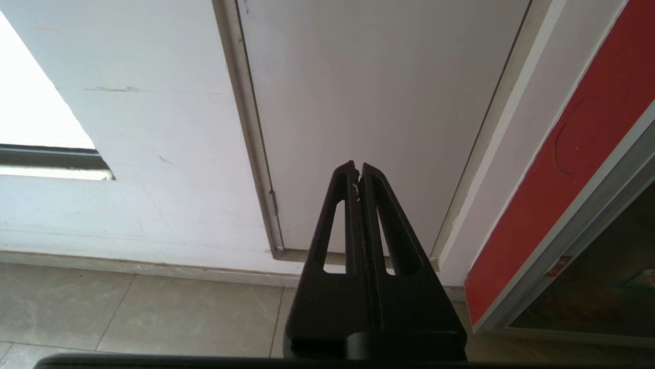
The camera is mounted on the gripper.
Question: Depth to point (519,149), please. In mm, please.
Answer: About 711 mm from the camera.

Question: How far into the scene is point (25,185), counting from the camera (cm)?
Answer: Around 97.6 cm.

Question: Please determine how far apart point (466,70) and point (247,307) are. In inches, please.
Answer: Around 40.5 in.

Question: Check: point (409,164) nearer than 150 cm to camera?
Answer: Yes

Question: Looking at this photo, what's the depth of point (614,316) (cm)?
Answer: The depth is 84.4 cm.

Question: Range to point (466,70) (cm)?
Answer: 63.0 cm or so.

